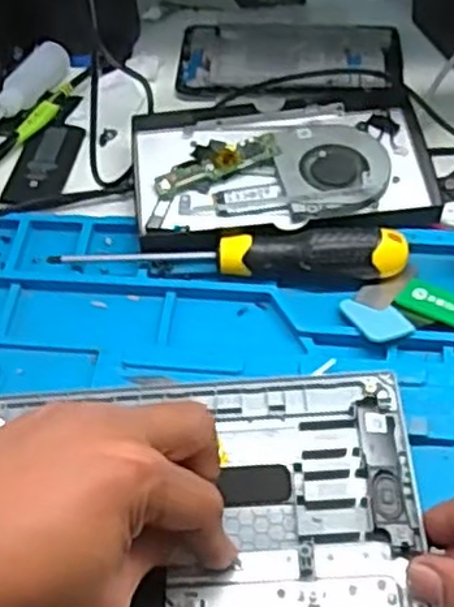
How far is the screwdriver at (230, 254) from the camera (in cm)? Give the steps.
Edge pixels: (57, 256), (410, 254)
Physical size across the view: about 20.3 cm
Size in pixels = sqrt((410 - 57)^2 + (256 - 254)^2) = 353 px
Focal length: about 810 px
Depth = focal length * physical size / size in pixels = 810 * 20.3 / 353 = 46.6 cm
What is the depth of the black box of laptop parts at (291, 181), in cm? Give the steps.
Edge pixels: (134, 185), (435, 169)
Physical size across the view: about 18.7 cm
Size in pixels = sqrt((435 - 134)^2 + (185 - 169)^2) = 301 px
Depth = focal length * physical size / size in pixels = 810 * 18.7 / 301 = 50.3 cm
